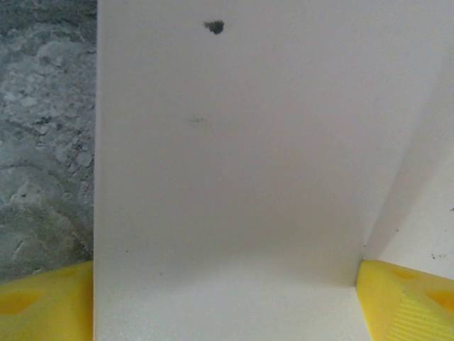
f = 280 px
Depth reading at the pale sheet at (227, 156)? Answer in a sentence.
The pale sheet at (227, 156) sits 0.079 metres from the camera.
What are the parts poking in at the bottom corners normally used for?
They look like gripper fingers, which are normally used for grasping and holding objects.
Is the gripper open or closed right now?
The gripper is open, with its two fingers spread well apart.
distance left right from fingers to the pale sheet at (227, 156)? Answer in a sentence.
Measured left/right from the fingertips, the pale sheet at (227, 156) sits 0.002 metres left.
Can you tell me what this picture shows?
It shows a close-up of a smooth, pale surface with a few dark marks, a rough grey mottled area on the left, and yellow gripper fingers at the two bottom corners.
